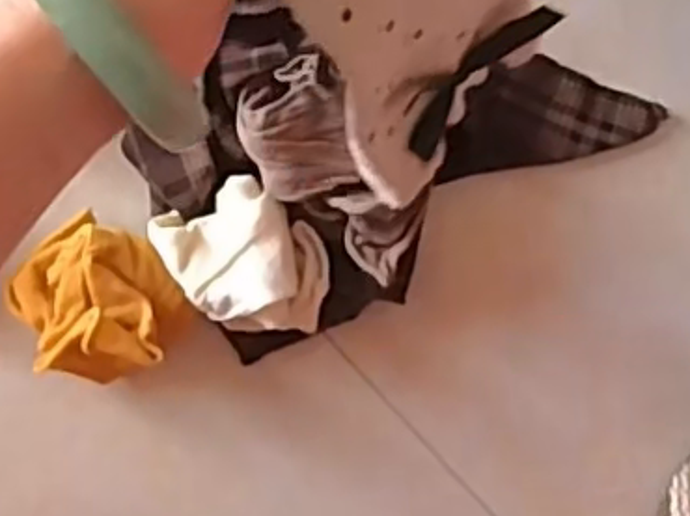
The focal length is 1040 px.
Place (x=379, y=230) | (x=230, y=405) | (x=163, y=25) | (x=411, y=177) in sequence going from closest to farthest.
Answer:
1. (x=163, y=25)
2. (x=411, y=177)
3. (x=379, y=230)
4. (x=230, y=405)

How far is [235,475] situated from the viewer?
53.9 cm

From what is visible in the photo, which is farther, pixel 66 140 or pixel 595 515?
pixel 595 515

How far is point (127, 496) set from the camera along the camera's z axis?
21.10 inches

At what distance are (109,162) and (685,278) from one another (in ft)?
1.012

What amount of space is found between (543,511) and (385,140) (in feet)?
1.105

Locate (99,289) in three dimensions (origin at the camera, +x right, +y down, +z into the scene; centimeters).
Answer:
(-11.2, 1.4, 47.5)

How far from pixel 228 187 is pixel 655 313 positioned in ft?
0.793

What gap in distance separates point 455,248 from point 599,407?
0.395 feet

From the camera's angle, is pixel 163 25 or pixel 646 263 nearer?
pixel 163 25

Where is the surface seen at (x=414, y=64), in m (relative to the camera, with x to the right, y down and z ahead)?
(0.018, -0.049, 0.261)

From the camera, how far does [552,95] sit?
1.716 feet

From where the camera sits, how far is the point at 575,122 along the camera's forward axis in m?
0.527

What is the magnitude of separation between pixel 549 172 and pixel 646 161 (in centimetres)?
5.6

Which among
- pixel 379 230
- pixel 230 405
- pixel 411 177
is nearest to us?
pixel 411 177

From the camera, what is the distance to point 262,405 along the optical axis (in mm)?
534

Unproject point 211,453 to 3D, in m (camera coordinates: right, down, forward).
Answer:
(-0.067, 0.098, 0.536)

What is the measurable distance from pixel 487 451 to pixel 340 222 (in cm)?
15.0

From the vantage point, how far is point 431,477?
54.8 cm

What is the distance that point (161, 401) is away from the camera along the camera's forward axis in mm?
527

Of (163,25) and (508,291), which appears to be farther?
(508,291)

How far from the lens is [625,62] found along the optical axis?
1.745ft

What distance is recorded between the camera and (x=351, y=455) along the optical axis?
0.543 m
